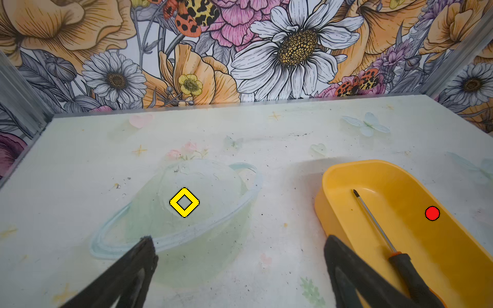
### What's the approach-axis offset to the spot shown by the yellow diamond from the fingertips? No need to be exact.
6 inches.

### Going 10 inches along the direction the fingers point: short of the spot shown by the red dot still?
No.

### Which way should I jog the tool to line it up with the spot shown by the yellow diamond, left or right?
Left.

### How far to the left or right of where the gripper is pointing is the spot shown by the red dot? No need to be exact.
11 inches to the right.

